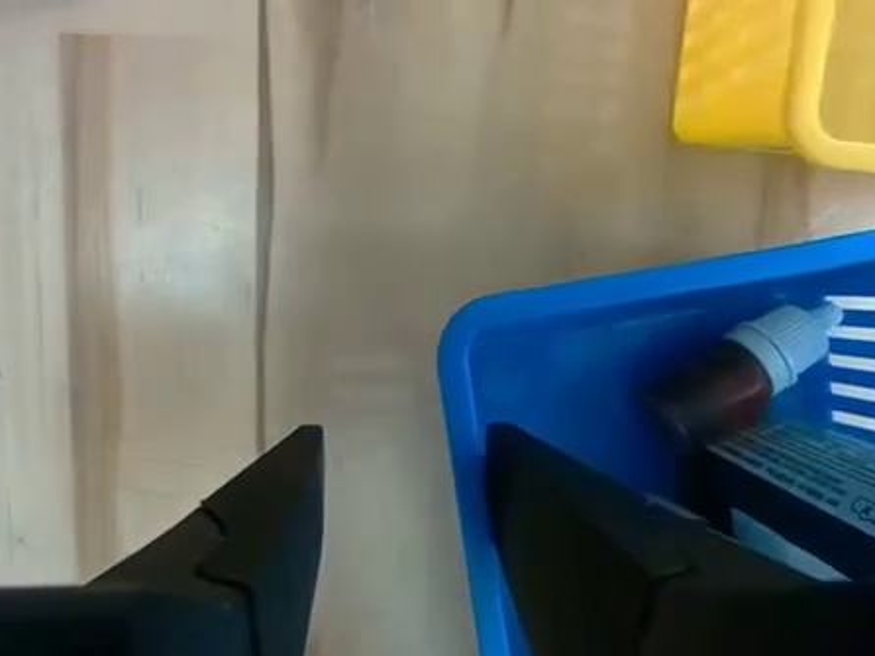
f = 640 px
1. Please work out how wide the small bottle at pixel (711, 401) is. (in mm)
16 mm.
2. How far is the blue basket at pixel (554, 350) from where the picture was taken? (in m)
0.151 m.
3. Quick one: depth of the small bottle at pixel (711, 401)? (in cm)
13.9 cm.
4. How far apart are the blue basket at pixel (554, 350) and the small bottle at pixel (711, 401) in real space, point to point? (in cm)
3.5 cm.
